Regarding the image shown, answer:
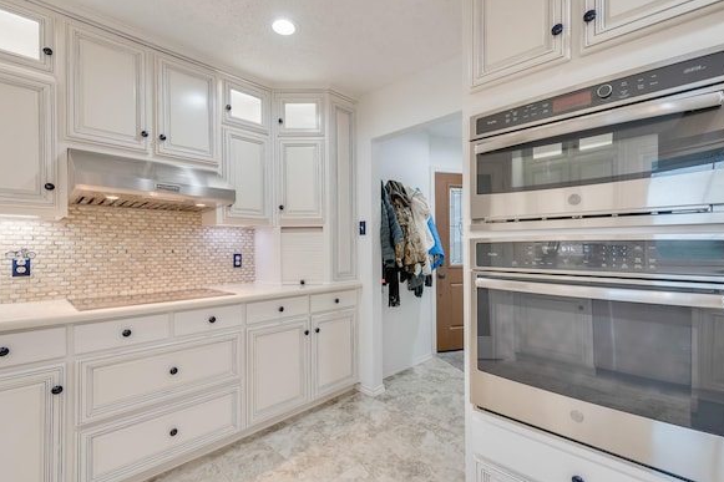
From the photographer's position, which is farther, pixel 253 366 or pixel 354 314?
pixel 354 314

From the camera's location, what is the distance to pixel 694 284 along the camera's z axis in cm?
98

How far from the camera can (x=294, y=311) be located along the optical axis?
2.48 metres

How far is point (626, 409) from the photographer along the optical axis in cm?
108

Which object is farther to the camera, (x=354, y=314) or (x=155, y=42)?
(x=354, y=314)

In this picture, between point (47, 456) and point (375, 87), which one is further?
point (375, 87)

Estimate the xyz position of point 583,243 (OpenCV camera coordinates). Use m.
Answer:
(0.74, 0.01, 1.18)

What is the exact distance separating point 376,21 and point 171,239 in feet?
6.44

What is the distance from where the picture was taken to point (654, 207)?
3.39ft

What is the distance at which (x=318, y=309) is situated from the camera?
2646 millimetres

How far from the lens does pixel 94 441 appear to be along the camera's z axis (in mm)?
1604

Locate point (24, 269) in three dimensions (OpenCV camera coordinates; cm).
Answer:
(-186, 16, 185)

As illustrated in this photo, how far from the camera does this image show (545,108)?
1.27 metres

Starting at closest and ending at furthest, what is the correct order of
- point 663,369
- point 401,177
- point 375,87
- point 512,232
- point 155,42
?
point 663,369, point 512,232, point 155,42, point 375,87, point 401,177

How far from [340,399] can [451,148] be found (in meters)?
2.98

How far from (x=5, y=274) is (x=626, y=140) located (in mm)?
2861

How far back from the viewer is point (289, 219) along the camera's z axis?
2774 mm

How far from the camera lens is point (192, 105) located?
2290 mm

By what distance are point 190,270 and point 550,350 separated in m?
2.36

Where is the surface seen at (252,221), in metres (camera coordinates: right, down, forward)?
(-0.83, -0.15, 2.61)

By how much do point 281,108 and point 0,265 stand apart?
2.00 meters

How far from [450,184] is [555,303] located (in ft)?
9.67

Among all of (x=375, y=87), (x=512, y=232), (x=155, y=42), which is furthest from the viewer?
(x=375, y=87)
